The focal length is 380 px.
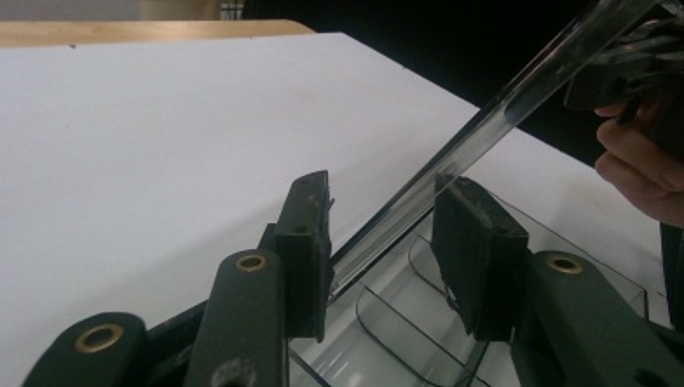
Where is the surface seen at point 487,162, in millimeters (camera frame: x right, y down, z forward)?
(155, -32, 401)

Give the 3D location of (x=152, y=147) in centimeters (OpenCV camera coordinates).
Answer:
(-12.7, -3.1, 25.5)

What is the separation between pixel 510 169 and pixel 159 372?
404 mm

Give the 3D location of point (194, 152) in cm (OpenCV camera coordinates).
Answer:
(-10.3, -2.9, 26.4)

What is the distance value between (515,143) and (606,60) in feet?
0.96

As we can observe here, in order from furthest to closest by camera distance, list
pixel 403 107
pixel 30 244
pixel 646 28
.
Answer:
pixel 403 107 → pixel 646 28 → pixel 30 244

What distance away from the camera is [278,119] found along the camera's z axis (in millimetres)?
338

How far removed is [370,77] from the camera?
1.637 ft

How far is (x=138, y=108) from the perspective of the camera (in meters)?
0.28

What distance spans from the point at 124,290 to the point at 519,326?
0.16 m

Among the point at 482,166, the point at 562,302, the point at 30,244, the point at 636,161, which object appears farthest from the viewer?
the point at 482,166

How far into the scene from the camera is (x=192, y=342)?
69mm

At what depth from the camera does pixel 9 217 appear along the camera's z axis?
0.18 metres

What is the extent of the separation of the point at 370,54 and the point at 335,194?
372mm

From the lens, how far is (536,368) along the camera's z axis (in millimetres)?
69

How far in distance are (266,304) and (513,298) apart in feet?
0.17

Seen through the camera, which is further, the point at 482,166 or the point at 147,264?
the point at 482,166

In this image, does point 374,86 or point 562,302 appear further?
point 374,86

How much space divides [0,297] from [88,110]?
156 mm

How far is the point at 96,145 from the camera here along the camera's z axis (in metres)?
0.24

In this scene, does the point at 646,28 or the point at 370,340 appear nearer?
the point at 370,340

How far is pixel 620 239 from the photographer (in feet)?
1.17

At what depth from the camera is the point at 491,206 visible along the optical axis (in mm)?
86
